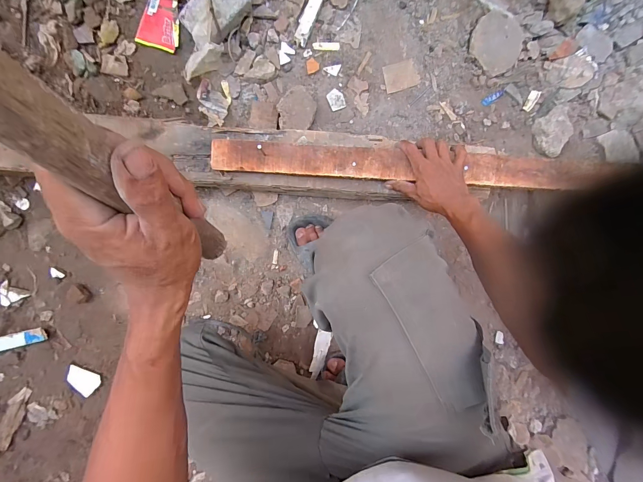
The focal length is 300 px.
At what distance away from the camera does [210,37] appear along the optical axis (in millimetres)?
609

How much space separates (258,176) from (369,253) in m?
0.424

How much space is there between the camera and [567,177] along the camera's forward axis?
1.878 feet

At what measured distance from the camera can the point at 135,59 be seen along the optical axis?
65.5 centimetres

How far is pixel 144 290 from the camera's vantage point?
214mm

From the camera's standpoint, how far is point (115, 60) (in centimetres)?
65.5

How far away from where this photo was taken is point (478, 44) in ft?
2.167

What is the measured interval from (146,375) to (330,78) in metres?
0.656

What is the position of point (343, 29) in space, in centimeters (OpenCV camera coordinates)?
(4.9, -46.2, 66.3)

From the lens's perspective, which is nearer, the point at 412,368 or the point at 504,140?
the point at 412,368

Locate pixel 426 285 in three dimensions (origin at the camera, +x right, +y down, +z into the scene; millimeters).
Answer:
(73, 31, 213)

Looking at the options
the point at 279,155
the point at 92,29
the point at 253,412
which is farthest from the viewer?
the point at 92,29

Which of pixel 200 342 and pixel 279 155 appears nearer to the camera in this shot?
pixel 200 342

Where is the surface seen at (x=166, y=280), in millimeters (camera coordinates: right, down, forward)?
(-109, 28, 213)

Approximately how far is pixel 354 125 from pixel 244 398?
0.577 meters

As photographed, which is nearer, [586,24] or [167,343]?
[167,343]

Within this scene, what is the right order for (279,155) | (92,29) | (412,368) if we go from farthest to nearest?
(92,29), (279,155), (412,368)

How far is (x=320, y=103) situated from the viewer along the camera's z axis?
2.194ft

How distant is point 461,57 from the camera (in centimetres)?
67.4

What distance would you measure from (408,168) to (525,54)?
41.9cm

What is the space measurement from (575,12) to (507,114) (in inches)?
9.19

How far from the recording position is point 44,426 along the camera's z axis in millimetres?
734

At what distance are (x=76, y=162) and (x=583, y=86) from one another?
932 mm
